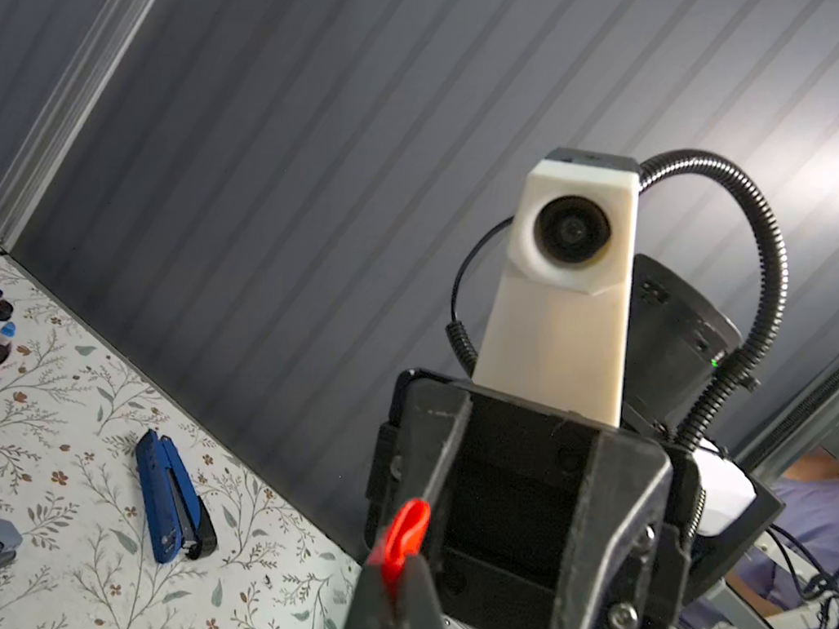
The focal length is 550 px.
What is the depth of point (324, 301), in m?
0.79
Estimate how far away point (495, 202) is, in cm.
73.4
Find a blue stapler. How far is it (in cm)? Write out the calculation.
Position in the image: (175, 508)
Endpoints: (163, 435), (187, 556)
Span in pixels = √((187 − 163)² + (556 − 435)²) = 123 px
Actual span ≈ 13.6 cm
Distance = focal length × actual span / span in pixels = 550 × 13.6 / 123 = 60.8 cm
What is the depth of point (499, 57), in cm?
70.3
